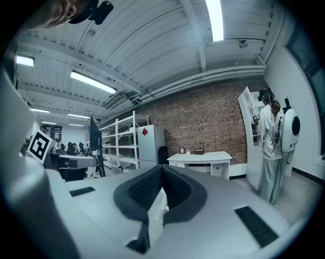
The distance between the lens and the point at (x=204, y=102) is 1.75 m.
Comparing the point at (x=198, y=85) and the desk @ (x=199, y=158), the more distant object is the point at (x=198, y=85).
From where the picture was taken, the point at (x=132, y=166) is about 2.67 m away.
